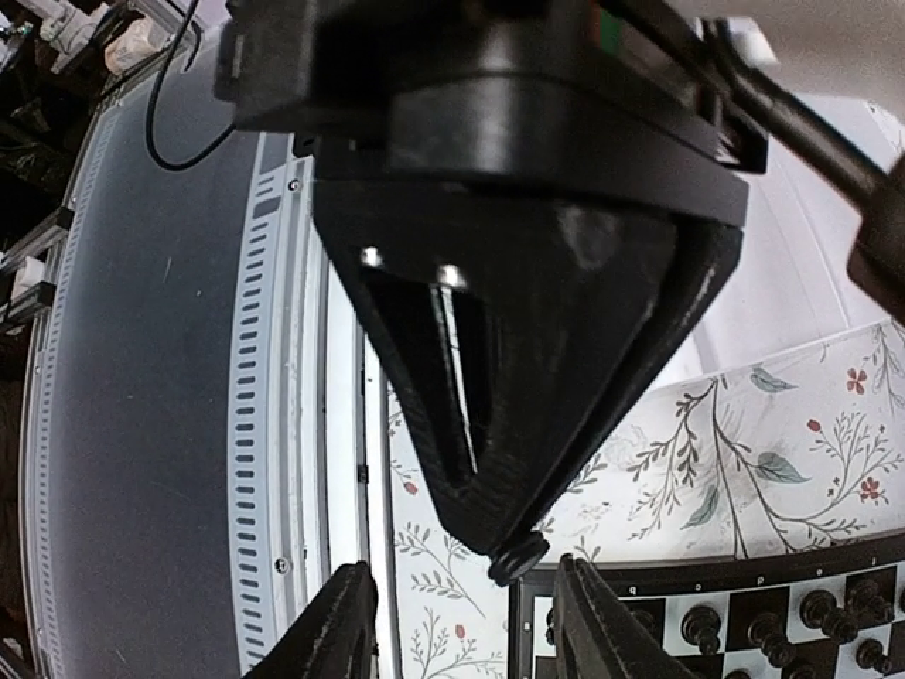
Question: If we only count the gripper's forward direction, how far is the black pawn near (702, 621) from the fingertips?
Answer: approx. 4.0 cm

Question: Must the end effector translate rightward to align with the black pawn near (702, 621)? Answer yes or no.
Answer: yes

